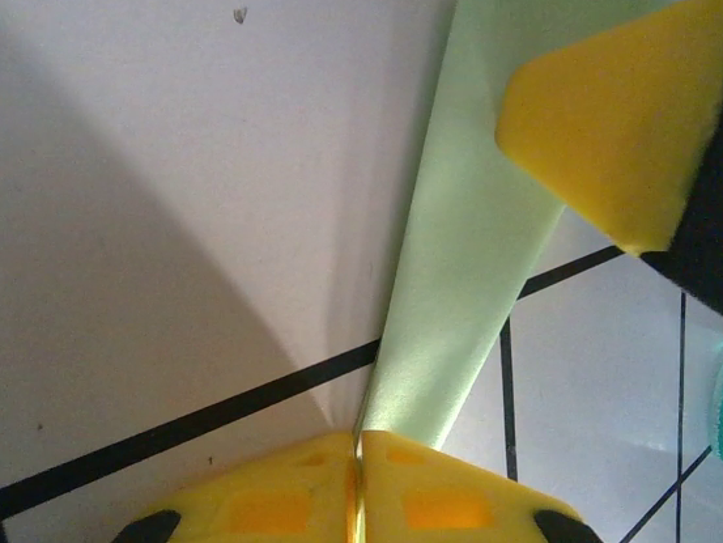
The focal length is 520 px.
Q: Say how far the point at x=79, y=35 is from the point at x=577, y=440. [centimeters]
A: Approx. 14.9 cm.
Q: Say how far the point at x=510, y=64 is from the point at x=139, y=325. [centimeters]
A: Approx. 8.5 cm.
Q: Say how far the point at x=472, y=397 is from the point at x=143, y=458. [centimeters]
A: Approx. 7.0 cm.
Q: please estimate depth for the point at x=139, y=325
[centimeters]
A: Approx. 6.9 cm.
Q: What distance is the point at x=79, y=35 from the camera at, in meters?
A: Approx. 0.060 m.
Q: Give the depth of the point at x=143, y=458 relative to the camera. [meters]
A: Approx. 0.071 m.
